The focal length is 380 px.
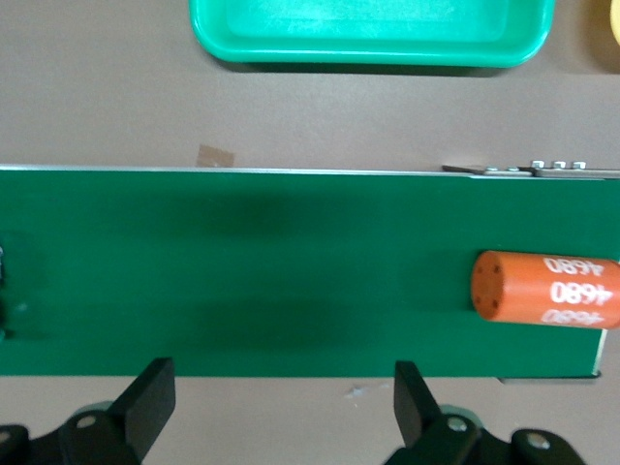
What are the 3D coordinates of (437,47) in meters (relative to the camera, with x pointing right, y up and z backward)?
(0.092, 0.137, -0.273)

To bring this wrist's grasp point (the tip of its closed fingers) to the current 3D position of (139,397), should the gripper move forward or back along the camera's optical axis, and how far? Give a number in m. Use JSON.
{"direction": "back", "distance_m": 0.044}

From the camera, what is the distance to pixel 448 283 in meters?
0.260

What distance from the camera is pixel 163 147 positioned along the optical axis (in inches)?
11.85

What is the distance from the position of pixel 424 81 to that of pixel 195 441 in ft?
1.293

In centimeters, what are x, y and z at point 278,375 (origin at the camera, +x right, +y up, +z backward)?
(-2.5, -10.3, -27.2)

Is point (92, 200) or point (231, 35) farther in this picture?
point (231, 35)

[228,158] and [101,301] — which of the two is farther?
[228,158]

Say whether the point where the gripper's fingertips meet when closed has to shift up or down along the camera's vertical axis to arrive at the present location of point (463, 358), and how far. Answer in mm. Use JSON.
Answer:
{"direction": "down", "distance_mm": 32}

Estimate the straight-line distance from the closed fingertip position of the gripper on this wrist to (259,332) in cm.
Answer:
10.4

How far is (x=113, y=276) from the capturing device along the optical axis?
252 mm

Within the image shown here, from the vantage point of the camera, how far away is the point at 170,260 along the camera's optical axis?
0.250 metres

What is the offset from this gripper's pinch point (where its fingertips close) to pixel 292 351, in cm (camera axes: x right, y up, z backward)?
(-0.4, -2.4, -10.4)

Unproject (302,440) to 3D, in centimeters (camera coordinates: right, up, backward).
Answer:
(-1.0, -20.7, -37.5)

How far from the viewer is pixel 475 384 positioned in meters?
0.362

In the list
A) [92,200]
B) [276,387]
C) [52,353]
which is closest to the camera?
[92,200]

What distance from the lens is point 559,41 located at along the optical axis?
0.939 feet

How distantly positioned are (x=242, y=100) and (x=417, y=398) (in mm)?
251

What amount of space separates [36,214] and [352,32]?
0.255 metres

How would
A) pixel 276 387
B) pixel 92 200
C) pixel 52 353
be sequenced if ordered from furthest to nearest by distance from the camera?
1. pixel 276 387
2. pixel 52 353
3. pixel 92 200

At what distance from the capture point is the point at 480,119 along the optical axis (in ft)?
0.985

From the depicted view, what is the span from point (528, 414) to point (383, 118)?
32.4cm

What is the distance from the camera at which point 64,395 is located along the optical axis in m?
0.356

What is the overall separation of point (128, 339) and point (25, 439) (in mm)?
168

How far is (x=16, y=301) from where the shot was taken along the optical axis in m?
0.255

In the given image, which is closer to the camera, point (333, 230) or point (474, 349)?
point (333, 230)

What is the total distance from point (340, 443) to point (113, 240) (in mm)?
292
